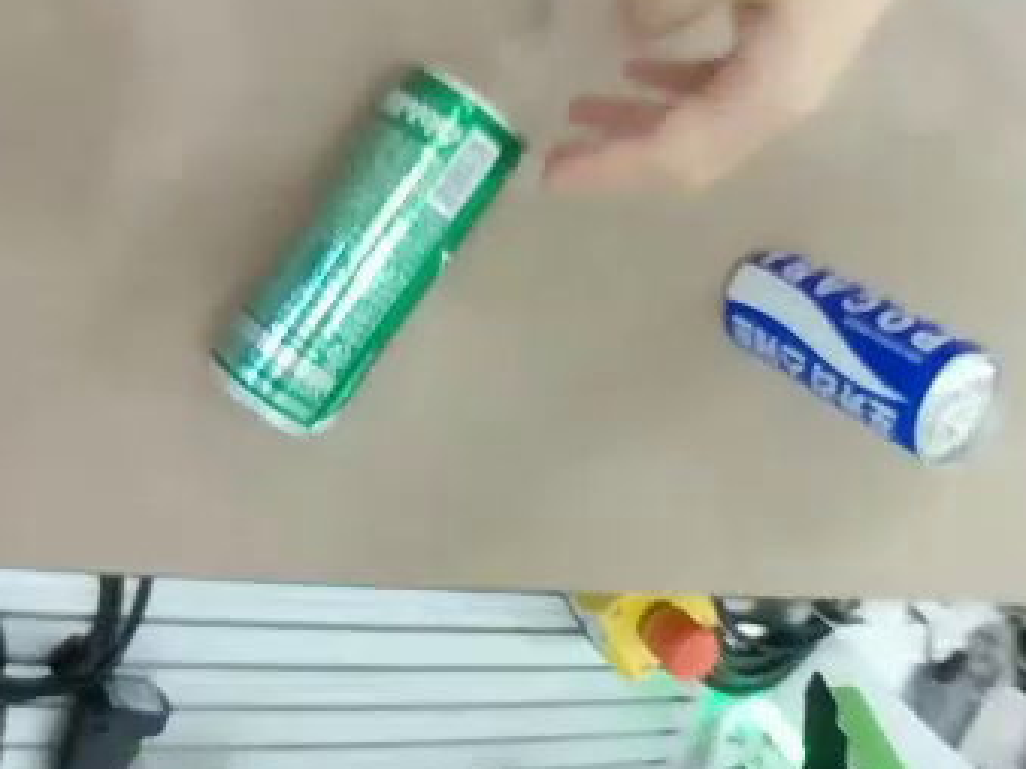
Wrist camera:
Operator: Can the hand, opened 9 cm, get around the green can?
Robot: yes
